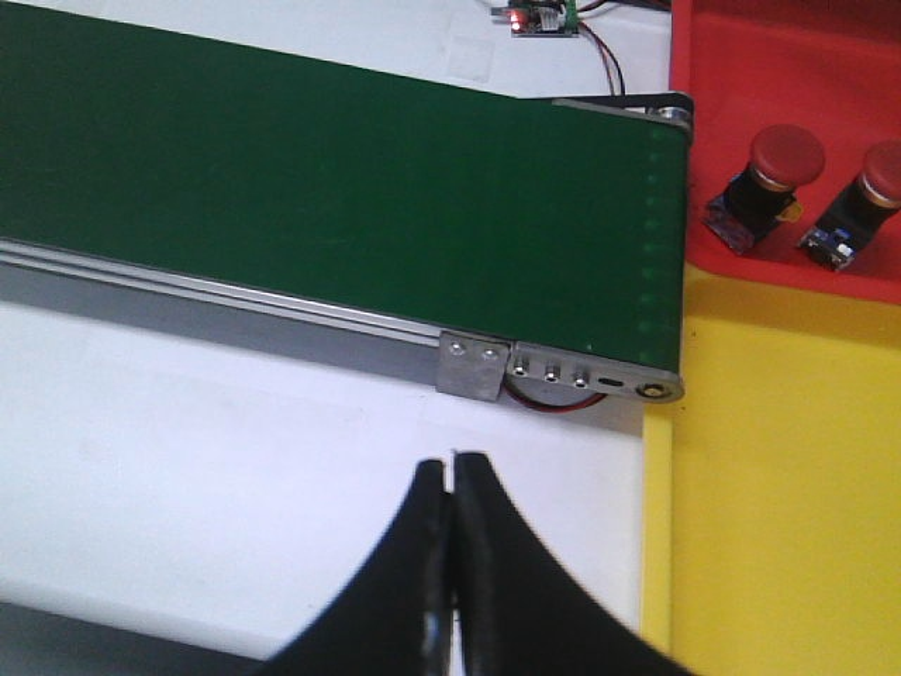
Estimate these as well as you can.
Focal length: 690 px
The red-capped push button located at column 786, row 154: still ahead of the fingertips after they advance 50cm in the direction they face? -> nope
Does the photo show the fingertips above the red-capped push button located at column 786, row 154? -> nope
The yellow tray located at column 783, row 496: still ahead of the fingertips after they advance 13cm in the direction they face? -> yep
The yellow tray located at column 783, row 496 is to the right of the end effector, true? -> yep
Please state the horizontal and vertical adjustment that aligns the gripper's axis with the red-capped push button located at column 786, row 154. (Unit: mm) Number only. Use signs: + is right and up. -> (171, 25)
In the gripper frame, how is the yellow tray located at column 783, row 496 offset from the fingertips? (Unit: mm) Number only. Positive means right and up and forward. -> (169, -140, 209)
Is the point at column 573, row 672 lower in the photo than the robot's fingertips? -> yep
